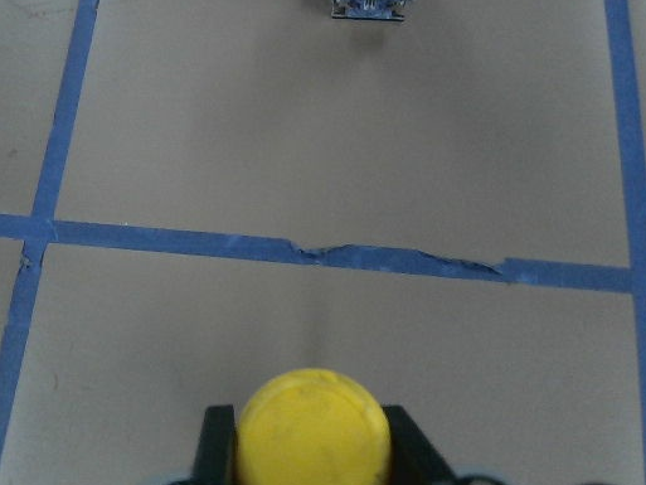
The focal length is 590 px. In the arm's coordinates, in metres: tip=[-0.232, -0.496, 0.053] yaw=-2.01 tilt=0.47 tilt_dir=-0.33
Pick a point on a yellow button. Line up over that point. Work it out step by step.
Yellow button: pixel (315, 447)
Where the gripper would land: (307, 443)
Gap right in the picture: about 0.002 m
Gap up in the picture: about -0.001 m
Picture right, in the arm's axes = (cos(yaw), sin(yaw)) = (cos(-2.01), sin(-2.01)) = (-0.425, -0.905)
Picture up, in the arm's axes = (-sin(yaw), cos(yaw)) = (0.905, -0.425)
Move = gap right * picture right + gap up * picture up = 0.002 * (-0.425, -0.905) + (-0.001) * (0.905, -0.425) = (-0.002, -0.001) m
Target = tip + move = (-0.232, -0.496) + (-0.002, -0.001) = (-0.234, -0.497) m
Distance to move = sqrt((-0.002)^2 + (-0.001)^2) = 0.002 m
Lined up before the move (within 0.02 m)? 0.002 < 0.02, so yes
